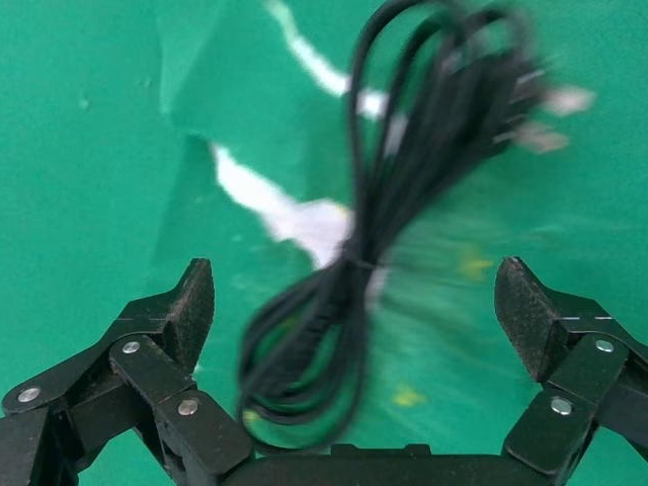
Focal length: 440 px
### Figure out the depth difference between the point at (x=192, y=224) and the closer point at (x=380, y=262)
Around 3.8 centimetres.

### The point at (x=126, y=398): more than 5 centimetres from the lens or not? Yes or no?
Yes.

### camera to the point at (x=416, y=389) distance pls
Around 19.2 centimetres.

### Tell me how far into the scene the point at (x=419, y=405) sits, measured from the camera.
Around 19.3 centimetres.

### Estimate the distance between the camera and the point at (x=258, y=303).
Around 21.9 centimetres.

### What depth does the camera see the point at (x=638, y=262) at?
Around 16.2 centimetres.

